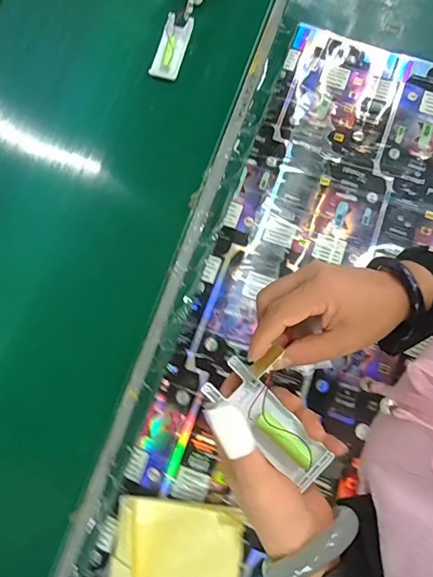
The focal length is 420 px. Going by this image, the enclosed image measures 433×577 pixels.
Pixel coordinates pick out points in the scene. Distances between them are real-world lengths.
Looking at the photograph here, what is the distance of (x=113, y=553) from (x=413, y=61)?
75.6 cm

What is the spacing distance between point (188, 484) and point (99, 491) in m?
0.108

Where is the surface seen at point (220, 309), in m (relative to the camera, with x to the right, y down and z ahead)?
(0.006, 0.027, 0.541)

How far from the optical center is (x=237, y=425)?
0.913 feet

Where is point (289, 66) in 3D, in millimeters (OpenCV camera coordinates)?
(106, -324, 616)

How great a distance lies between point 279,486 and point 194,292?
1.004 feet

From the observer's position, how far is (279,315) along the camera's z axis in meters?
0.310

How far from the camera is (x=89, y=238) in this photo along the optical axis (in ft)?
3.248

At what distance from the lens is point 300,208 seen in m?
0.576

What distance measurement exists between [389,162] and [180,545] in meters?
0.556

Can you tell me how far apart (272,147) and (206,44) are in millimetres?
223

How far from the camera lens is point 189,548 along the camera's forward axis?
482mm

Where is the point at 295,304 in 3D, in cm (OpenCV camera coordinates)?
(5.7, 1.1, 30.7)

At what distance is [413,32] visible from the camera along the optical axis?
0.629 m

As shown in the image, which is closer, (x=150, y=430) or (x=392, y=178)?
(x=150, y=430)

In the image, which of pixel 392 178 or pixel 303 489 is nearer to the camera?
pixel 303 489

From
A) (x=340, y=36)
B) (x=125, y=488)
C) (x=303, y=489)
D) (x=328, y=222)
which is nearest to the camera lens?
(x=303, y=489)

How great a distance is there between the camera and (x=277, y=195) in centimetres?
57.7

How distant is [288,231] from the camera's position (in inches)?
22.33

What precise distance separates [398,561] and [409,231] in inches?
16.76

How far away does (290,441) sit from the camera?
318mm

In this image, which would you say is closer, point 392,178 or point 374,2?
point 392,178

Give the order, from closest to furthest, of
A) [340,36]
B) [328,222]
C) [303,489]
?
[303,489]
[328,222]
[340,36]
